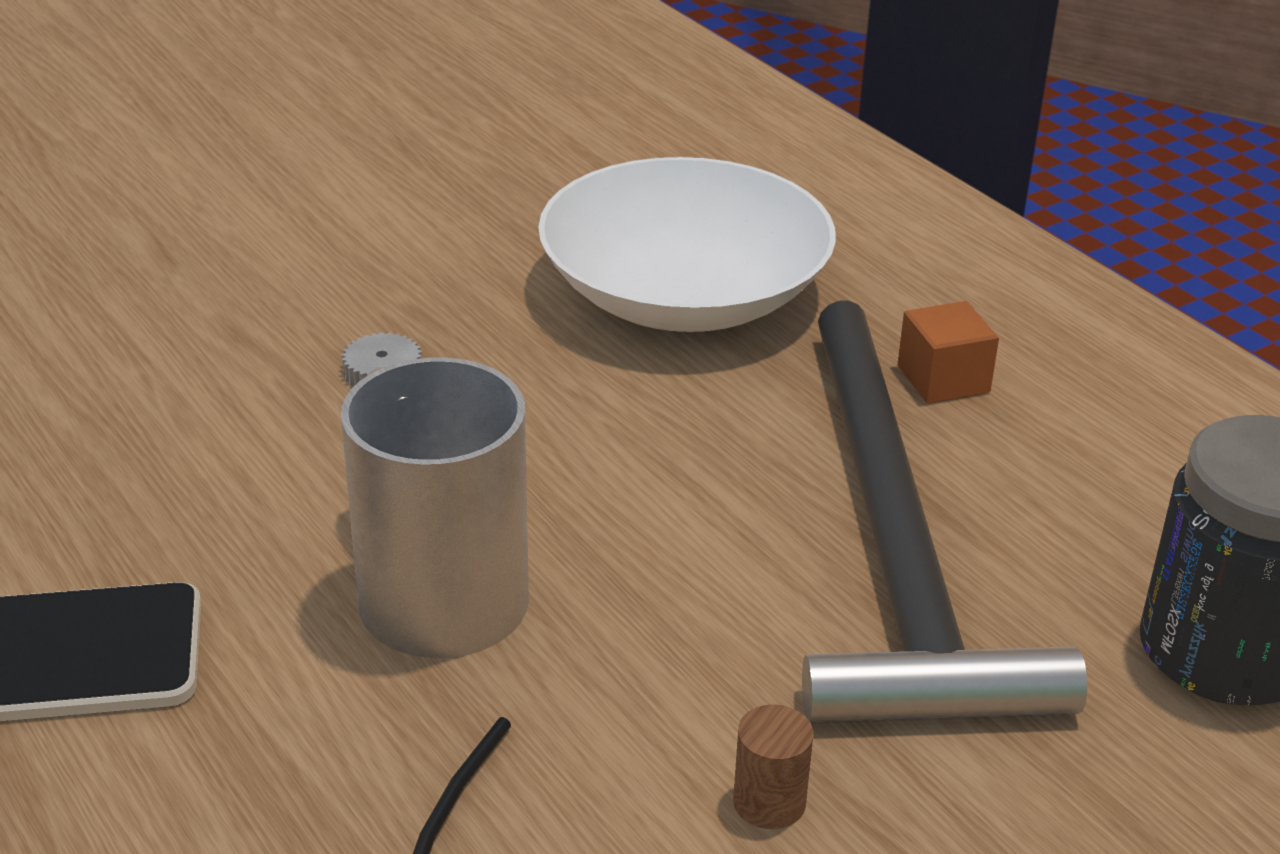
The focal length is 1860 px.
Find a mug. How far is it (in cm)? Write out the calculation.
Position in the image: (438, 512)
Edges: (431, 358), (441, 657)
Size in the image = √((441 − 431)² + (657 − 358)²) = 299 px
True size ≈ 12.4 cm
Distance from the camera = focal length × true size ÷ size in the image = 1860 × 12.4 ÷ 299 = 77.1 cm
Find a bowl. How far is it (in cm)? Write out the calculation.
Position in the image: (686, 241)
Edges: (543, 244), (834, 244)
Size in the image = 834 − 543 = 291 px
True size ≈ 15.3 cm
Distance from the camera = focal length × true size ÷ size in the image = 1860 × 15.3 ÷ 291 = 97.8 cm
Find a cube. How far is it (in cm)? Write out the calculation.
Position in the image: (947, 351)
Edges: (898, 360), (997, 343)
Size in the image = √((997 − 898)² + (360 − 343)²) = 100 px
True size ≈ 5.2 cm
Distance from the camera = focal length × true size ÷ size in the image = 1860 × 5.2 ÷ 100 = 96.7 cm
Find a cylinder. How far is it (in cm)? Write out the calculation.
Position in the image: (772, 766)
Edges: (767, 828), (778, 705)
Size in the image = √((778 − 767)² + (828 − 705)²) = 123 px
True size ≈ 4.7 cm
Distance from the camera = focal length × true size ÷ size in the image = 1860 × 4.7 ÷ 123 = 71.1 cm
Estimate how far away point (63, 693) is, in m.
0.74
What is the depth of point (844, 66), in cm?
325.1
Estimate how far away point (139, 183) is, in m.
1.09
